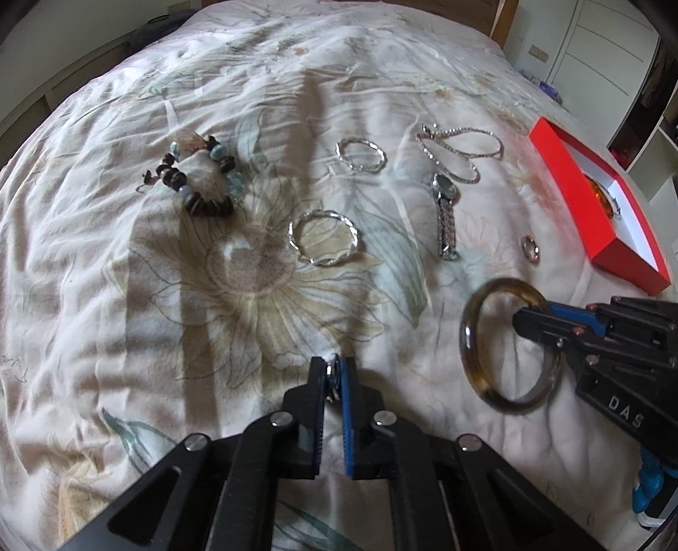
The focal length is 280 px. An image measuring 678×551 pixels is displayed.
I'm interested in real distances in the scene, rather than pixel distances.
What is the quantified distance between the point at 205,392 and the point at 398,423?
0.076 meters

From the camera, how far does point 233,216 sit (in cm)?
14.6

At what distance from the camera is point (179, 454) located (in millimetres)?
50

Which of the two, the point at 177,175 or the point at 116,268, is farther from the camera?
the point at 177,175

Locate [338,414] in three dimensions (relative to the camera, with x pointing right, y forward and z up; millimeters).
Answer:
(0, 105, -57)

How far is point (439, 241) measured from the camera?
168mm

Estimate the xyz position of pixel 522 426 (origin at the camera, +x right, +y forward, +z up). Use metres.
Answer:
(0.098, 0.106, -0.077)

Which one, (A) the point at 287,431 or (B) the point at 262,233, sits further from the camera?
(B) the point at 262,233

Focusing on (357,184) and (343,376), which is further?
(357,184)

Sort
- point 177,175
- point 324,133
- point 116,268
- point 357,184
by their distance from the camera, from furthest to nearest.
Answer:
point 324,133
point 357,184
point 177,175
point 116,268

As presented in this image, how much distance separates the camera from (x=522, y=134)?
10.92 inches

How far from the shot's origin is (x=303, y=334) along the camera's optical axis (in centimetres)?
12.3

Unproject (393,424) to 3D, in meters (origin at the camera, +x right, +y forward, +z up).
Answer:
(0.015, 0.069, -0.042)

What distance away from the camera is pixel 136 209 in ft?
0.407

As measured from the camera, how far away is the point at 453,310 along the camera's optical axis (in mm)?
142

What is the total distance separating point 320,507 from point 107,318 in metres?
0.121

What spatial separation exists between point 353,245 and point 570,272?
187 mm

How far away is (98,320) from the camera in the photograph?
0.088 metres

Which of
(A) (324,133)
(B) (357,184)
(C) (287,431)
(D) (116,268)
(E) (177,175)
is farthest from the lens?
(A) (324,133)

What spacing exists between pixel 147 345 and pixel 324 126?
0.206 m

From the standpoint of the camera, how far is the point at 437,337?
0.134 meters

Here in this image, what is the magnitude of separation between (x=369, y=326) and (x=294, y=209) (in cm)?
8.2

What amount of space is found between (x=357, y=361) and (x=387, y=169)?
0.464ft
